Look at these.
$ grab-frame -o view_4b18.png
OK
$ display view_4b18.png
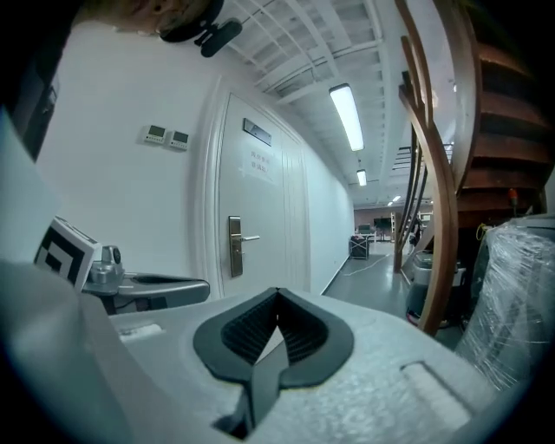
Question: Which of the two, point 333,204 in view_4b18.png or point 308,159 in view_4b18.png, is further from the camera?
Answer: point 333,204 in view_4b18.png

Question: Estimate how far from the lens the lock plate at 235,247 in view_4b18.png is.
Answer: 68 centimetres

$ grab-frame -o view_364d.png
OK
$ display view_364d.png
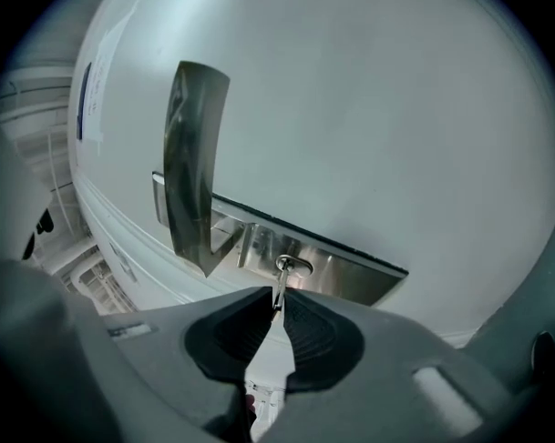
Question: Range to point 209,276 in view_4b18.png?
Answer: 55 centimetres

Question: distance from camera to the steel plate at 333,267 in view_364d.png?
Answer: 12 centimetres

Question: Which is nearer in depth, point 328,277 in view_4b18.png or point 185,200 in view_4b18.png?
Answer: point 185,200 in view_4b18.png

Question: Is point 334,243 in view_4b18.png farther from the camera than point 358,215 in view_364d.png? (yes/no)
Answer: yes

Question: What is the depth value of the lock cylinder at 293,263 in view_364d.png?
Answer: 13 centimetres

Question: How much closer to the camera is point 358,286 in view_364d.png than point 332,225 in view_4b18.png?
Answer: 204 centimetres

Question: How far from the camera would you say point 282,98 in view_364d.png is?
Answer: 8 centimetres

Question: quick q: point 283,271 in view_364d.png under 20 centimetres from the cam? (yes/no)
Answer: yes

